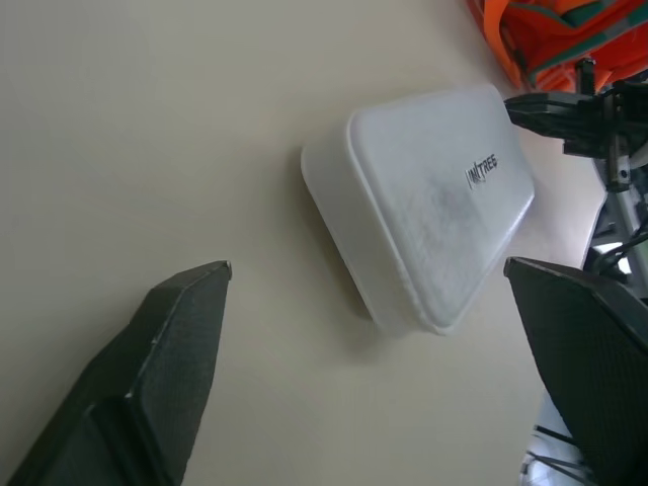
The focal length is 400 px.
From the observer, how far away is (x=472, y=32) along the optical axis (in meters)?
0.320

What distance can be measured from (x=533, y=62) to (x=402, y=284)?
0.373 m

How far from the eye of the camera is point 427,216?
0.451ft

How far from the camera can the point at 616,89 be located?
0.985ft

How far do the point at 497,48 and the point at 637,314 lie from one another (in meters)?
0.366

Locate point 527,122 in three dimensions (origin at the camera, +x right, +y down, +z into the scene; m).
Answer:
(0.168, -0.101, 0.327)

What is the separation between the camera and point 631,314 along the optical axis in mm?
65

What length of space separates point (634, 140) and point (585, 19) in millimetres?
128

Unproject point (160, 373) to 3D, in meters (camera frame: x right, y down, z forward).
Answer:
(-0.025, 0.020, 0.062)

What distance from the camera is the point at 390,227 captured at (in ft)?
0.403

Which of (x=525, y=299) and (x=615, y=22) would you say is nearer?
(x=525, y=299)

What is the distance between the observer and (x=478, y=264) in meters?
0.157

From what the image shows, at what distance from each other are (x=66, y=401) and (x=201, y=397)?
0.089ft

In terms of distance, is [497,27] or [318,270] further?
[497,27]

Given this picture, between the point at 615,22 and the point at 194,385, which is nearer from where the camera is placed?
the point at 194,385

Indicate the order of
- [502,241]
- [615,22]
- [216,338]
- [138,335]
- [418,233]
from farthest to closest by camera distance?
[615,22] → [502,241] → [418,233] → [216,338] → [138,335]

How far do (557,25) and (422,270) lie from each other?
35.9 cm

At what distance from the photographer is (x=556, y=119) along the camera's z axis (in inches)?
12.48

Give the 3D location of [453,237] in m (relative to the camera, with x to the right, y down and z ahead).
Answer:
(0.048, -0.003, 0.147)

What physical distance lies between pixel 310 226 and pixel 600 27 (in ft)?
1.204

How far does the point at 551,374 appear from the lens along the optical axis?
0.081 metres

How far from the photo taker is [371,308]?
0.136 metres

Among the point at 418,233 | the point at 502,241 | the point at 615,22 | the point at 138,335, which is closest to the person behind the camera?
the point at 138,335
